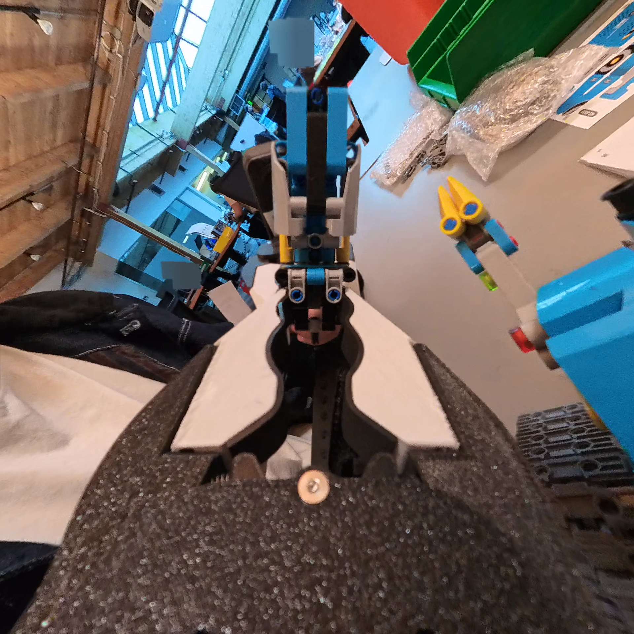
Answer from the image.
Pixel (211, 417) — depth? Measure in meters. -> ~0.069 m.
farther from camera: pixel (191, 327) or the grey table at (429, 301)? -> Pixel (191, 327).
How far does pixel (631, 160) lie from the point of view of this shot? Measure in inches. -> ~7.9 in.
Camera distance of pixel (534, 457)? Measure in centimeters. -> ~12.0 cm.
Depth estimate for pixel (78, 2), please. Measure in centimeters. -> ~324.3 cm.
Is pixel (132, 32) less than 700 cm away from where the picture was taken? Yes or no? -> Yes.
